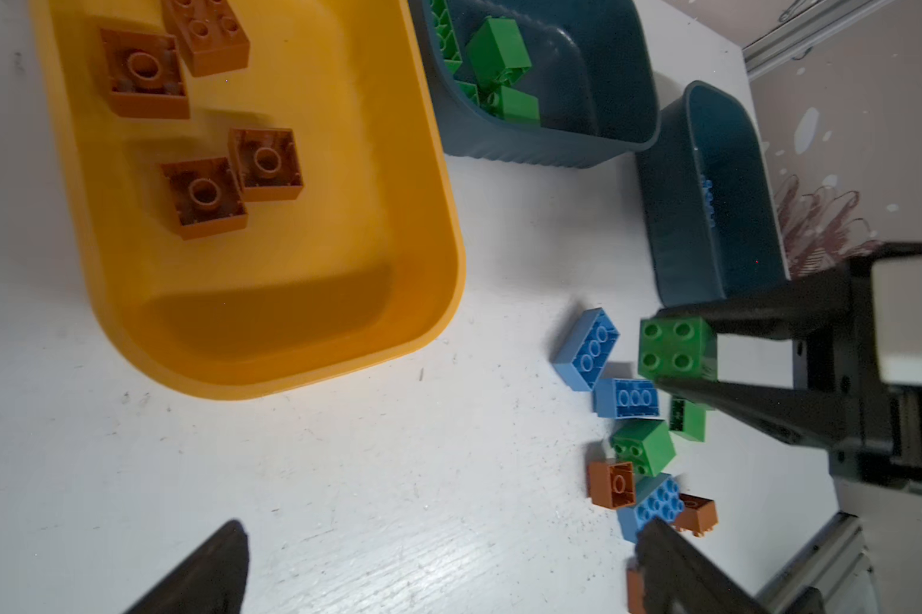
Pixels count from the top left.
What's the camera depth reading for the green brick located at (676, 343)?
About 21.8 cm.
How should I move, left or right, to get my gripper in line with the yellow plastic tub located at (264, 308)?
Left.
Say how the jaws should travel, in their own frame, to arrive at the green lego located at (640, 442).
17.1 cm to the right, 15.9 cm down, 19.2 cm forward.
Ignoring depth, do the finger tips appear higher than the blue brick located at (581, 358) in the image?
No.
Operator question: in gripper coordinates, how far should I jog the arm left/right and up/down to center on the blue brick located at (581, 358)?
11.7 cm to the right, 9.3 cm down.
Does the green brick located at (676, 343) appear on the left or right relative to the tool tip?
Right.
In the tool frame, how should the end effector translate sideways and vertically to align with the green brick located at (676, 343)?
13.0 cm to the right, 2.6 cm down.
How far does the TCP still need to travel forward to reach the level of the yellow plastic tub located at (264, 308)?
About 14.1 cm.
